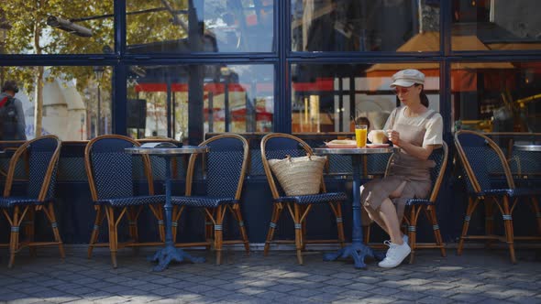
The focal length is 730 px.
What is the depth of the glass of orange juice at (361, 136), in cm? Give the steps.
Edge pixels: (361, 124), (361, 147)
True size ≈ 17.0 cm
Size in pixels = 147 − 124 = 23 px
Distance = focal length × true size ÷ size in pixels = 730 × 17.0 ÷ 23 = 539.6 cm
